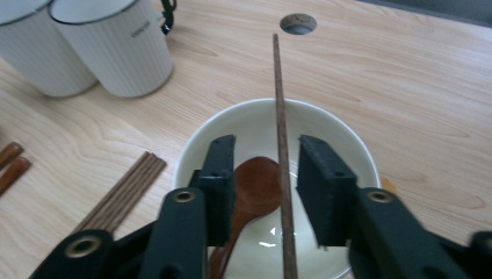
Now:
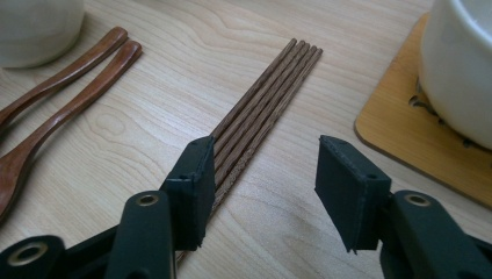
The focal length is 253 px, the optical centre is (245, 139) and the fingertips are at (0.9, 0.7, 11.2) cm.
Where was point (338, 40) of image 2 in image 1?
[183, 149]
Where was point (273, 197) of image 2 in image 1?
out of view
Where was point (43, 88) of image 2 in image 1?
out of view
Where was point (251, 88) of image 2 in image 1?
[101, 201]
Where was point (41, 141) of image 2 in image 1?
out of view
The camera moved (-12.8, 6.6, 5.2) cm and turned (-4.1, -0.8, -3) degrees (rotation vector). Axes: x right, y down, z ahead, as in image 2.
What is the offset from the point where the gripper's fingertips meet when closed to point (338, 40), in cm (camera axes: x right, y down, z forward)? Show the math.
In image 1: (183, 149)
Lens distortion: small
Corrected for the turn = (183, 149) rotated by (4.1, 0.8, 3) degrees = (187, 128)
Parallax in x = 187 - 338 = -151 px
Pixels from centre = 187 - 245 = -58 px
Depth = (focal length * move right - pixels from centre * move ahead) / parallax = (253 * (-12.8) - (-58) * 5.2) / (-151) = (-3238.4 - (-301.6)) / (-151) = -2936.8 / (-151) = 19.4 cm
Right of the camera = (x - centre x) * depth / focal length = (338 - 245) * 19.4 / 253 = 7.1 cm
Down from the camera = (y - centre y) * depth / focal length = (40 - 139) * 19.4 / 253 = -7.6 cm
From the fingertips = (right, down, depth) - fingertips = (7.1, -7.6, 19.4) - (0.9, 0.7, 11.2) = (6.2, -8.3, 8.2) cm
Would the fingertips close on that exact spot? no
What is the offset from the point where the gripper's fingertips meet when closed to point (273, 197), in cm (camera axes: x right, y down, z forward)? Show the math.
In image 1: out of view, so can't triangulate
Depth: about 14.0 cm
Right of the camera = (x - centre x) * depth / focal length = (273 - 245) * 14.0 / 253 = 1.5 cm
Down from the camera = (y - centre y) * depth / focal length = (197 - 139) * 14.0 / 253 = 3.2 cm
From the fingertips = (right, down, depth) - fingertips = (1.5, 3.2, 14.0) - (0.9, 0.7, 11.2) = (0.6, 2.5, 2.8) cm
Would the fingertips close on that exact spot? no
